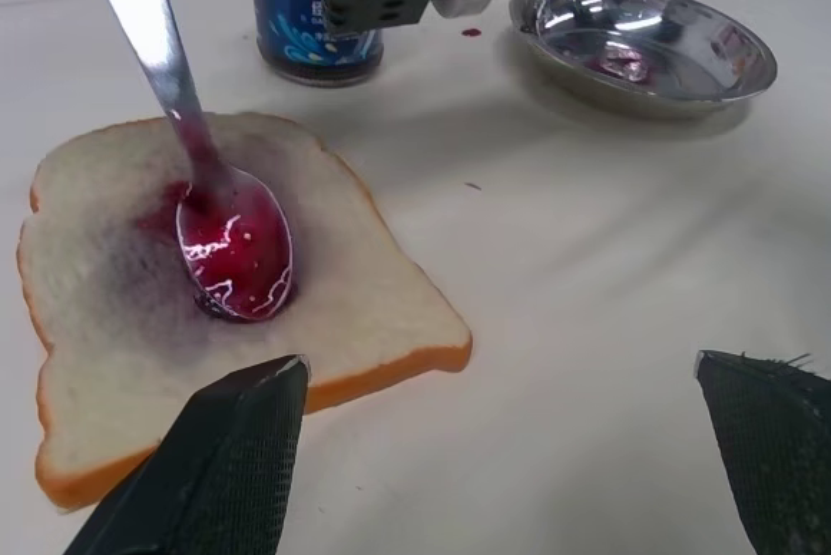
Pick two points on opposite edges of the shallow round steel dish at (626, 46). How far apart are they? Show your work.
True size ~ 13.7 cm
Endpoints: (513, 21), (774, 79)
Size in the image = sqrt((774 - 513)**2 + (79 - 21)**2) = 267 px
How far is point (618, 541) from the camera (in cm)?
14.1
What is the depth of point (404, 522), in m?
0.14
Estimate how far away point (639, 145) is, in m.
0.27
